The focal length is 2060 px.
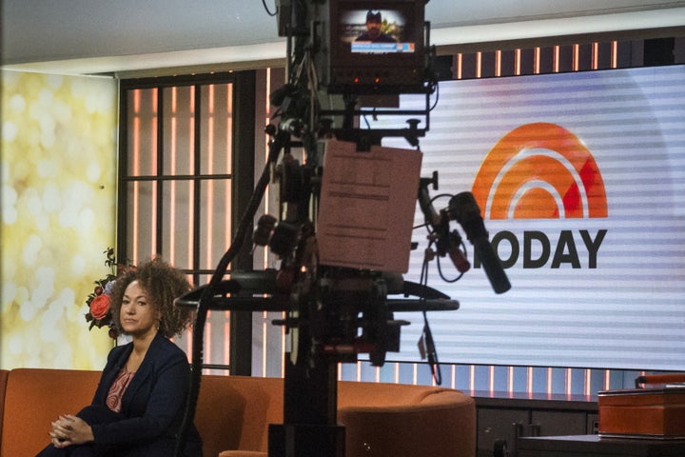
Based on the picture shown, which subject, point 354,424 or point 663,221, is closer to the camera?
point 354,424

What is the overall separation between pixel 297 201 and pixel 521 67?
7501 millimetres

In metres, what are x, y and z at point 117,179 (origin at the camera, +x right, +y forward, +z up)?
(-1.29, 11.82, 0.28)

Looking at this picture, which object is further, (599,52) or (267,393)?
(599,52)

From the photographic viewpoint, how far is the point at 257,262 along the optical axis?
11.4 m

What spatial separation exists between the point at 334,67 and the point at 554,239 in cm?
664

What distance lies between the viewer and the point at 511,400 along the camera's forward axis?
883cm

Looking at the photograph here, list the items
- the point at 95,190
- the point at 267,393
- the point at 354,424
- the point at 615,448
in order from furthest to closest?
the point at 95,190
the point at 267,393
the point at 354,424
the point at 615,448

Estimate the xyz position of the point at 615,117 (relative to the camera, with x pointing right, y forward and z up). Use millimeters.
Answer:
(1268, 9594, 515)

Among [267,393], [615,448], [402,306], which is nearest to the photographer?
[402,306]

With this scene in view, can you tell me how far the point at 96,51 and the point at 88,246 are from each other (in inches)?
52.8

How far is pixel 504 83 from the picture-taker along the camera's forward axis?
1007 cm

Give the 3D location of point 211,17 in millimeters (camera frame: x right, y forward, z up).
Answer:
(-592, 9336, 954)

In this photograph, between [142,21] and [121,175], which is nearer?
[142,21]

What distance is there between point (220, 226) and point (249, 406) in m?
3.80

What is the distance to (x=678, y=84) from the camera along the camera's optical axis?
9.39 meters

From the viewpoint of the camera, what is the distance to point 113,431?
7172 mm

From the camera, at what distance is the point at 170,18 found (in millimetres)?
9430

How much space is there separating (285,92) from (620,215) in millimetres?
6063

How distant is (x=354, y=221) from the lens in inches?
127

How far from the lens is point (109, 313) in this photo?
30.0 feet

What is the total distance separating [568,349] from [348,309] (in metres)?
6.50

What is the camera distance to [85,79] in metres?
11.4
